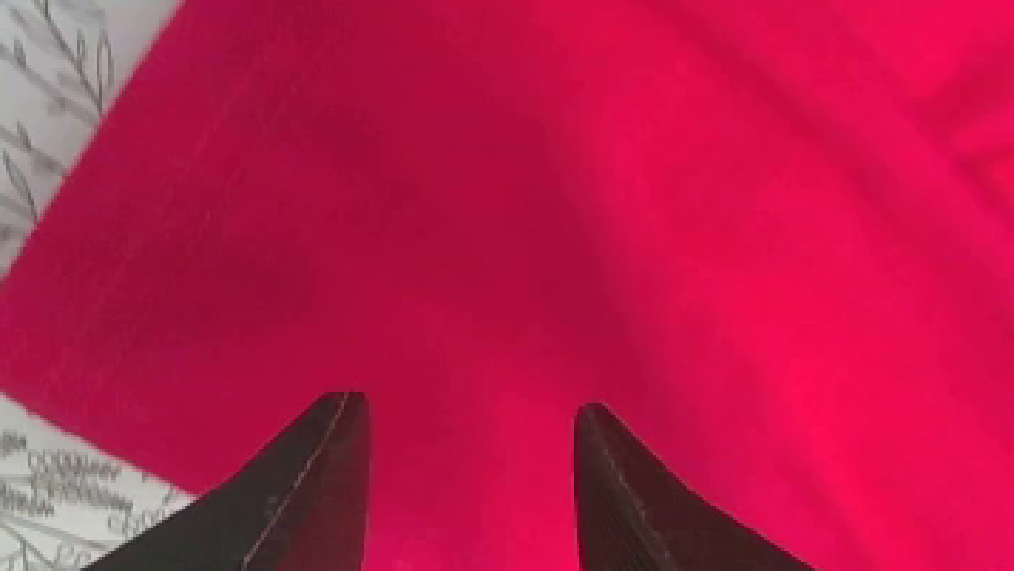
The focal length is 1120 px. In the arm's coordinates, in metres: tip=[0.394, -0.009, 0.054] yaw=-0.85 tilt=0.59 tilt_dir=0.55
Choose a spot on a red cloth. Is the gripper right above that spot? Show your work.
Red cloth: at (839, 58)
Spot straight below the gripper: (444, 350)
Gap right in the image ≈ 0.059 m
Gap up in the image ≈ 0.046 m
Image right, in the arm's axes = (cos(yaw), sin(yaw)) = (cos(-0.85), sin(-0.85)) = (0.660, -0.751)
Image up, in the arm's axes = (-sin(yaw), cos(yaw)) = (0.751, 0.660)
Move = gap right × image right + gap up × image up = 0.059 × (0.660, -0.751) + 0.046 × (0.751, 0.660) = (0.073, -0.014) m
Target = tip + move = (0.394, -0.009) + (0.073, -0.014) = (0.467, -0.023) m
Length of the move = √(0.073² + (-0.014)²) = 0.074 m
Lined up (within 0.02 m)? 0.074 ≥ 0.02, so no
